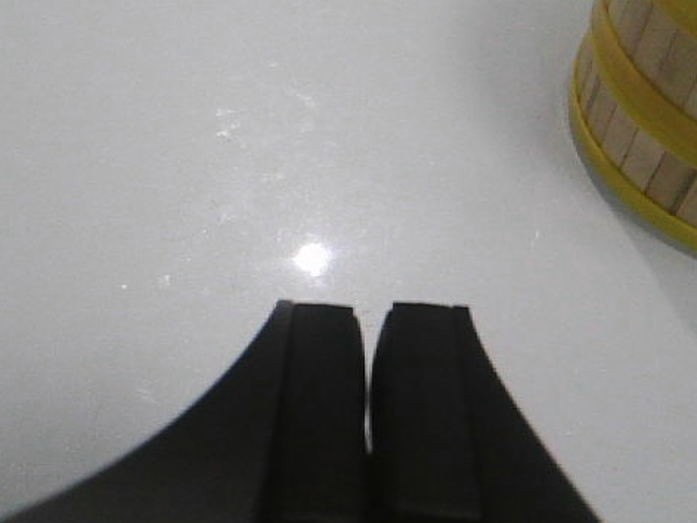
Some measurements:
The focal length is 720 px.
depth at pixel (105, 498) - 7.1 cm
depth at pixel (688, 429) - 32.2 cm
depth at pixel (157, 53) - 45.5 cm
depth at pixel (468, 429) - 8.7 cm
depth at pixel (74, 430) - 33.2 cm
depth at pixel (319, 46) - 45.5 cm
